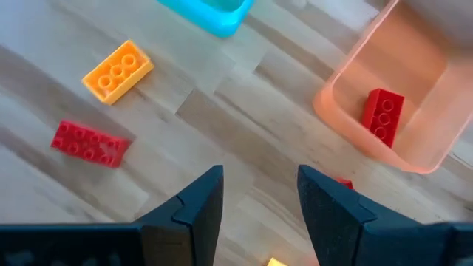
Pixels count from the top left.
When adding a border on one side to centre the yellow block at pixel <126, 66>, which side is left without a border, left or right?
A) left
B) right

B) right

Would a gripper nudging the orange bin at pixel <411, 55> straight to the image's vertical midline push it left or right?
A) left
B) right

A) left

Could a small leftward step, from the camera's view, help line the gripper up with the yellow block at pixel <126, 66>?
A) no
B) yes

B) yes

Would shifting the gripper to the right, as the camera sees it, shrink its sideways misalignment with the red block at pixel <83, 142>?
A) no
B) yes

A) no

